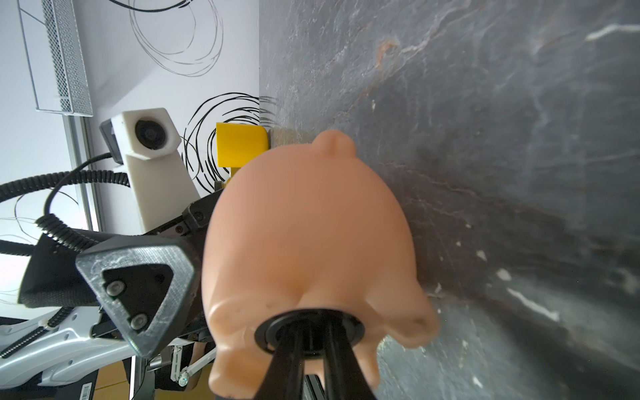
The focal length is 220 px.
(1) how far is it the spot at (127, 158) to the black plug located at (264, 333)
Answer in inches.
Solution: About 6.1 in.
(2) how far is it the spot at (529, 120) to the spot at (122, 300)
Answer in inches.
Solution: About 7.6 in.
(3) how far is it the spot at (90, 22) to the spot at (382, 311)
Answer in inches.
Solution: About 29.1 in.
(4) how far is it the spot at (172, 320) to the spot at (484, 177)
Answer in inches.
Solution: About 6.0 in.
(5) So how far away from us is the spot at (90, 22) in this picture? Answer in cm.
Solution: About 47.1 cm.
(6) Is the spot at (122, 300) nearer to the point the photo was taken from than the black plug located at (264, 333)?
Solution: Nope.
